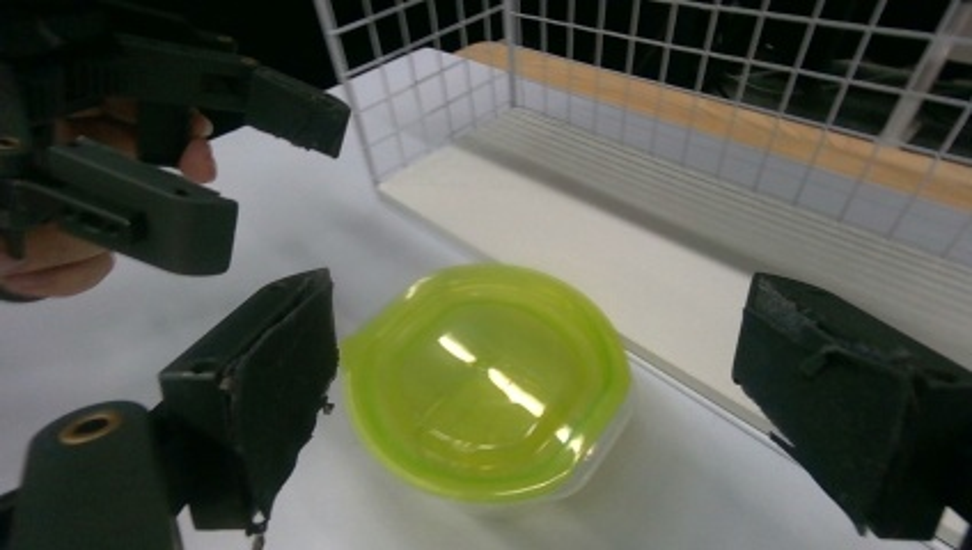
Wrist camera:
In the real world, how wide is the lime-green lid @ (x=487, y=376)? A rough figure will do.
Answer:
The lime-green lid @ (x=487, y=376): about 0.10 metres.
